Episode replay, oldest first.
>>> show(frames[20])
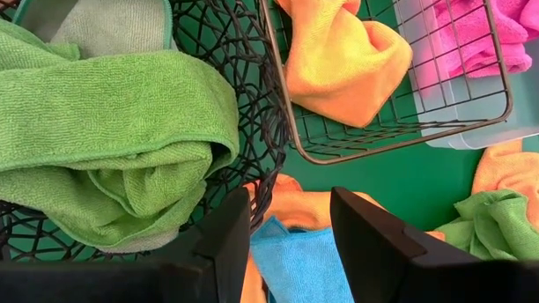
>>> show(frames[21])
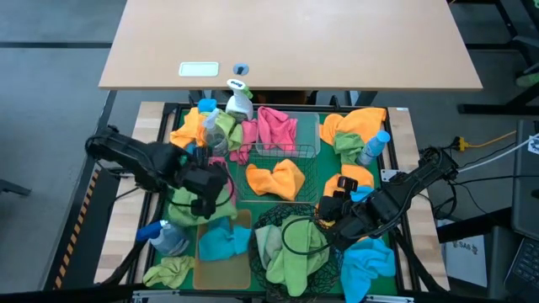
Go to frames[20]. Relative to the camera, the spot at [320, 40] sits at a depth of 289 mm.
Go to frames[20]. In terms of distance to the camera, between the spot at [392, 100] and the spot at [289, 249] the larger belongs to the spot at [392, 100].
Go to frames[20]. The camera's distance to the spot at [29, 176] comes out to 193 mm.
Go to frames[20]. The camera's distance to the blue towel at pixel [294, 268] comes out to 286 mm.
